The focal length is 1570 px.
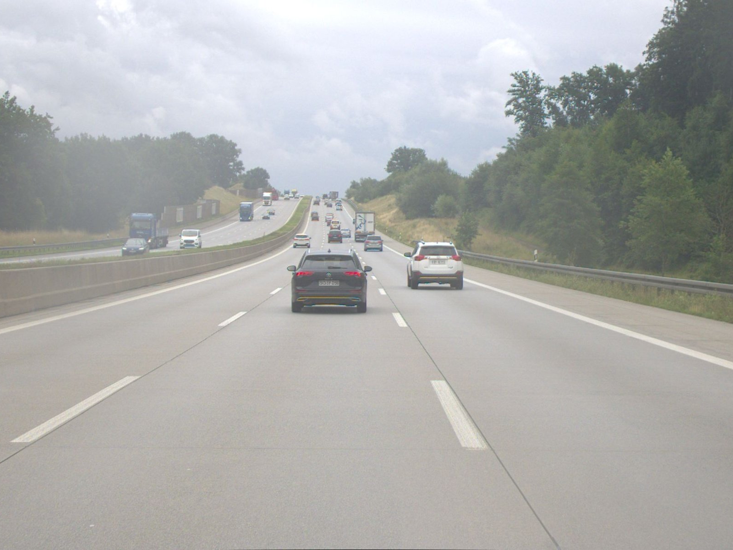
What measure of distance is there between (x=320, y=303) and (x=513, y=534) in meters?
24.9

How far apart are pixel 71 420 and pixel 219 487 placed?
410 centimetres

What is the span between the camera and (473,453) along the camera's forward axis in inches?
468

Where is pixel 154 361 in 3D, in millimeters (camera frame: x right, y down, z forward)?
(-2795, 1134, 20705)

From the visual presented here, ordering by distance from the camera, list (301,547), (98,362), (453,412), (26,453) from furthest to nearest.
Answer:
(98,362)
(453,412)
(26,453)
(301,547)

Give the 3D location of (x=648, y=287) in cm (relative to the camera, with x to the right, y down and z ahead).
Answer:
(880, 38, 4921)

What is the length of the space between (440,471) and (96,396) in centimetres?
592

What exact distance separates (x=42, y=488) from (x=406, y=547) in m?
2.84

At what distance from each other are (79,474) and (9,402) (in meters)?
4.92

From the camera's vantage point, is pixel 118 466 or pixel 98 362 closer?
pixel 118 466

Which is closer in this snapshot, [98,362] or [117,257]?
[98,362]

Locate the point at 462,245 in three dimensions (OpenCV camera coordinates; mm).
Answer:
(3216, -990, 52746)

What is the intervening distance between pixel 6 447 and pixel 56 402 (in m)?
3.34

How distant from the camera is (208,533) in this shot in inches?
334

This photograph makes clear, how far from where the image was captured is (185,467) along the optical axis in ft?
35.8

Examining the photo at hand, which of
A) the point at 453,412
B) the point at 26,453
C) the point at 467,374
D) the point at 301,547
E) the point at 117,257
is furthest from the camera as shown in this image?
the point at 117,257

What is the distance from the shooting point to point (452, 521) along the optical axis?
352 inches

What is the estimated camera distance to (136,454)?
11546mm

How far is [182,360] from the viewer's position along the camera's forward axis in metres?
20.6

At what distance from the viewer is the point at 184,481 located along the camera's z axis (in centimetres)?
1029

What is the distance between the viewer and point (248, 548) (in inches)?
315

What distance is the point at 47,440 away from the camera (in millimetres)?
12367

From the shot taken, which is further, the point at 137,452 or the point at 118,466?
the point at 137,452
